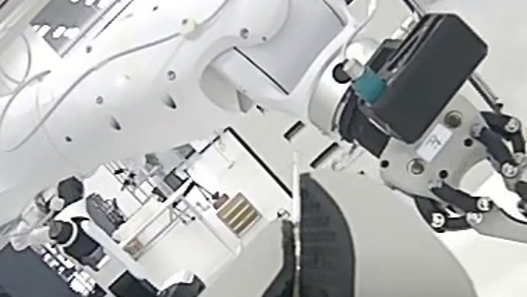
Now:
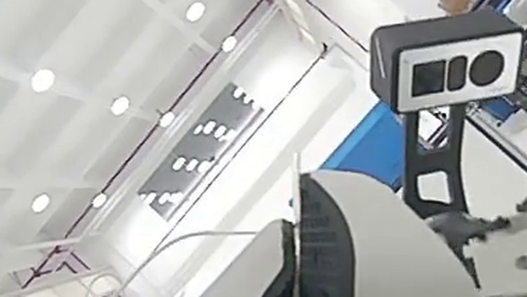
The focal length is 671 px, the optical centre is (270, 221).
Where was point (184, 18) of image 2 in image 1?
out of view
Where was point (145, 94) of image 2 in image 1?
out of view
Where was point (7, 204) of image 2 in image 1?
out of view
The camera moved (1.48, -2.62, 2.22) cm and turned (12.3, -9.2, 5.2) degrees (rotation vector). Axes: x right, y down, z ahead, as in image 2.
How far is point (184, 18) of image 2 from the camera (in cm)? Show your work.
Match in image 1: out of view, so can't triangulate
Depth by eye ~ 573.8 cm
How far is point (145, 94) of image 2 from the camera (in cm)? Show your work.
Match in image 1: out of view, so can't triangulate
Depth by eye ~ 603.6 cm
